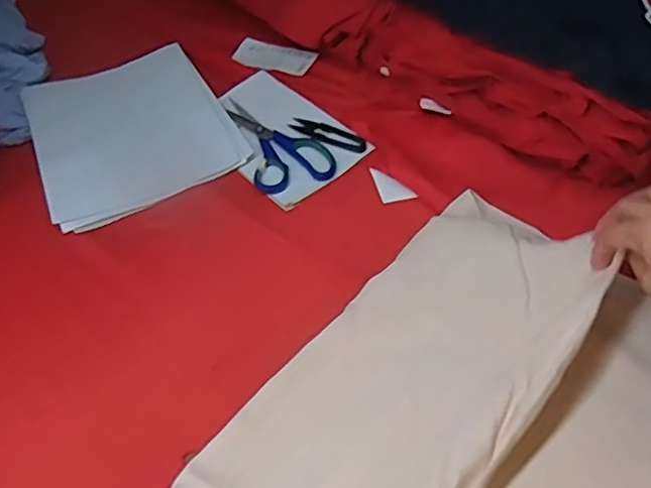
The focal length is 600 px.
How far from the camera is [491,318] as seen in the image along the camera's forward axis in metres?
0.495

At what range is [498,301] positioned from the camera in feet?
1.642

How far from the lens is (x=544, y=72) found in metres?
0.601

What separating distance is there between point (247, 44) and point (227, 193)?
273mm

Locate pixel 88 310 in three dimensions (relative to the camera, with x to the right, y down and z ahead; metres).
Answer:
(-0.226, 0.063, 0.574)

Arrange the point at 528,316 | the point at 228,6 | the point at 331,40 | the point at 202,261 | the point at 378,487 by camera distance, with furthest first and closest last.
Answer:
the point at 228,6 > the point at 331,40 > the point at 202,261 > the point at 528,316 > the point at 378,487

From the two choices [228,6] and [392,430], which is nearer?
[392,430]

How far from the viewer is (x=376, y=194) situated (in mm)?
627

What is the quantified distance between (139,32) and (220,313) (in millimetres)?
514

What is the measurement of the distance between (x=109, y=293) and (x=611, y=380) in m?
0.452

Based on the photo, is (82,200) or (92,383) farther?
(82,200)

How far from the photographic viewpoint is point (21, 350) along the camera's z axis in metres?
0.557

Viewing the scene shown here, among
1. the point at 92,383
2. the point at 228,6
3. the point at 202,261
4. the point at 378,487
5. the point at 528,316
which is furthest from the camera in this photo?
the point at 228,6

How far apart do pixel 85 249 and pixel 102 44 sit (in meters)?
0.408

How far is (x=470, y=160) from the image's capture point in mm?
648

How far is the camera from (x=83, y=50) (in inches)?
34.44

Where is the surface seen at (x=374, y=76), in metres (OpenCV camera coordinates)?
(0.060, -0.206, 0.738)

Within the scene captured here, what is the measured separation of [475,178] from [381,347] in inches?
9.29

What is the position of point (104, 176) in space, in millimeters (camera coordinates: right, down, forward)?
(-239, -73, 652)

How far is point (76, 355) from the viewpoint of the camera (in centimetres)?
55.1

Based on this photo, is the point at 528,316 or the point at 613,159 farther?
the point at 613,159

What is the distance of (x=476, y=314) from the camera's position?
1.642 ft

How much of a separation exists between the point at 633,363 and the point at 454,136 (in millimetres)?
298
